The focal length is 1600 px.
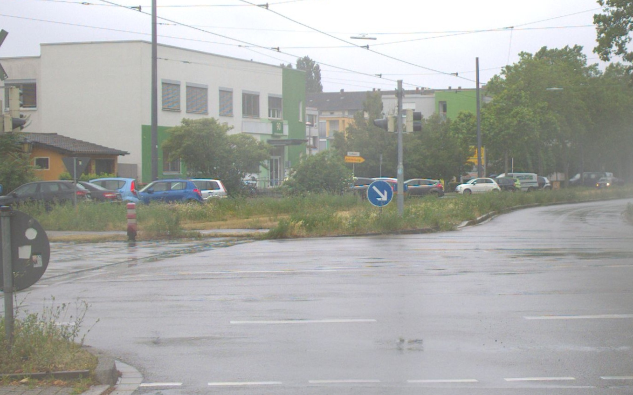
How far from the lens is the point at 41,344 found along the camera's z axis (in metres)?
11.1

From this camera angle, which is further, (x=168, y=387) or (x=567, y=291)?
(x=567, y=291)

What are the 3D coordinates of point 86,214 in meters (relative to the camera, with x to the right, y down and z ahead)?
(-6.02, 0.43, 41.99)

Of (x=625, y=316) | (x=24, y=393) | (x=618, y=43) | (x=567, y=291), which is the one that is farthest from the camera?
(x=618, y=43)

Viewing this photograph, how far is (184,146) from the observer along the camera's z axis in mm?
78473

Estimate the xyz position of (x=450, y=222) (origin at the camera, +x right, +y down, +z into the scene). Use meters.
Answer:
(3.18, 0.59, 37.79)

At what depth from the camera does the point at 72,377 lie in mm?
10845

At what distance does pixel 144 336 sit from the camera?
47.0ft

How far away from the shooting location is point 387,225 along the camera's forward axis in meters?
35.7

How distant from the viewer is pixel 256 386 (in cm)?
1097

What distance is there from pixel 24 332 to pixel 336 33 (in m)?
24.5

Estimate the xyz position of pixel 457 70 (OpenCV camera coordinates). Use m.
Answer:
(3.15, -2.85, 35.72)

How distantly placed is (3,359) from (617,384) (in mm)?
4349

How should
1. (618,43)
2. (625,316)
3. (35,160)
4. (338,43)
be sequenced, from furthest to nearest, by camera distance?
(35,160), (618,43), (338,43), (625,316)

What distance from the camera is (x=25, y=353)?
11.2 metres

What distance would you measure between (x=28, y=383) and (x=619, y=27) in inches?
1851

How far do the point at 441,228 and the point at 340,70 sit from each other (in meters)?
4.25

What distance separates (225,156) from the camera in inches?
3086

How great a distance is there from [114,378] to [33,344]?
2.96ft

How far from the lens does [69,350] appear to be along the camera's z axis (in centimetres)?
1187

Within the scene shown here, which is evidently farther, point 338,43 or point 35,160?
point 35,160

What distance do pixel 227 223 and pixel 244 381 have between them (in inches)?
1265

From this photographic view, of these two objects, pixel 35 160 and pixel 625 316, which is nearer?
pixel 625 316
